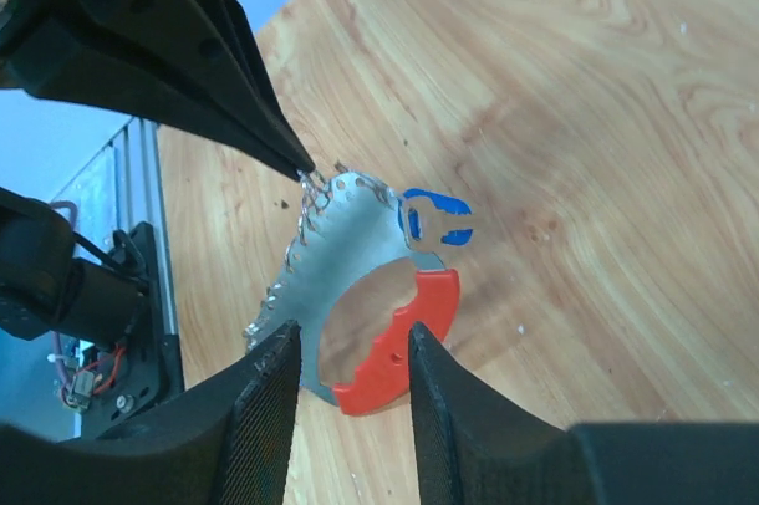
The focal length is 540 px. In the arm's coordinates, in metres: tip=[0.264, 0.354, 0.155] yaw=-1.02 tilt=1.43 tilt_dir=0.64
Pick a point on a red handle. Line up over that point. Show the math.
Red handle: at (377, 387)
Spot straight below the gripper: (517, 434)
Error right in the picture ≈ -0.064 m
Error up in the picture ≈ 0.028 m
Picture right, in the arm's axes = (cos(yaw), sin(yaw)) = (cos(-1.02), sin(-1.02)) = (0.523, -0.852)
Picture up, in the arm's axes = (-sin(yaw), cos(yaw)) = (0.852, 0.523)
Move = error right * picture right + error up * picture up = -0.064 * (0.523, -0.852) + 0.028 * (0.852, 0.523) = (-0.010, 0.069) m
New position = tip + move = (0.264, 0.354) + (-0.010, 0.069) = (0.254, 0.423) m
Distance to move = sqrt((-0.010)^2 + 0.069^2) = 0.070 m
Already lined up (within 0.02 m)? 0.070 >= 0.02, so no
